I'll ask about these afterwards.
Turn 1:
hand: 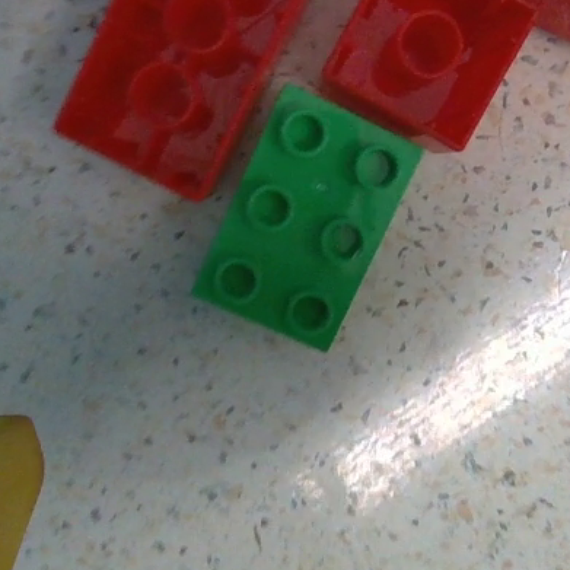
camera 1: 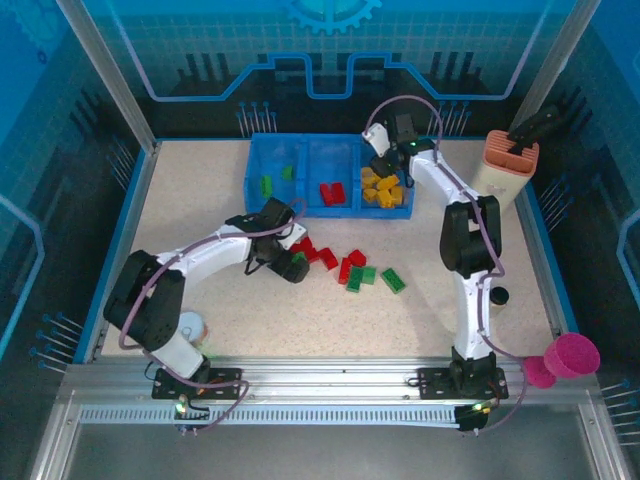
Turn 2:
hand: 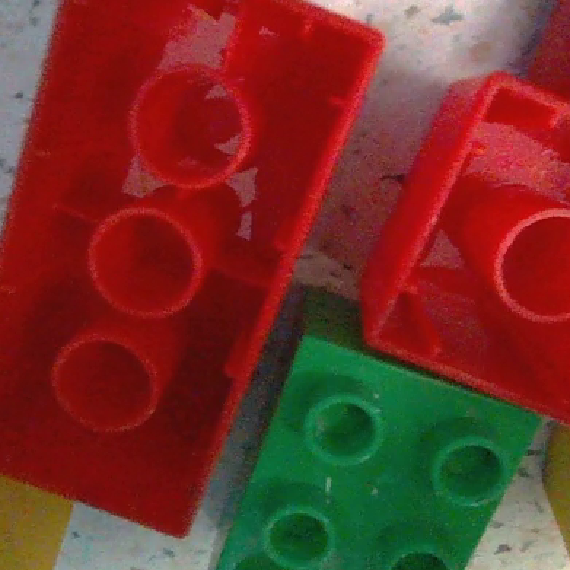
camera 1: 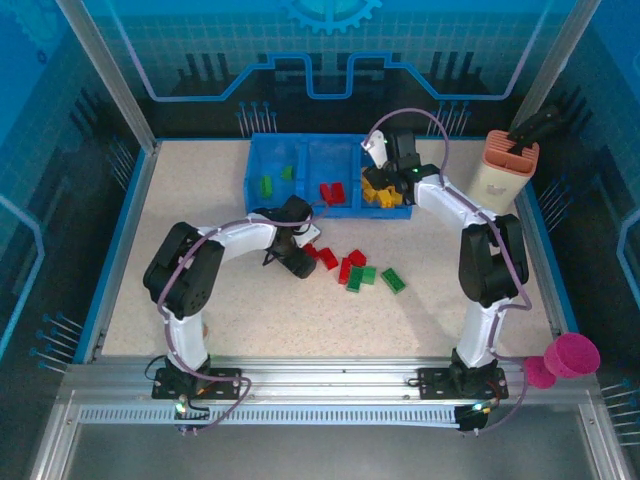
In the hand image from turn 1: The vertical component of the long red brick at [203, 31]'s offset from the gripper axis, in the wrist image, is 5.9 cm up.
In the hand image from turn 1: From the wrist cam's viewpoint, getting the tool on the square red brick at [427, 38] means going up.
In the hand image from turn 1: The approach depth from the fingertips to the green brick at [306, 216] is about 3.8 cm.
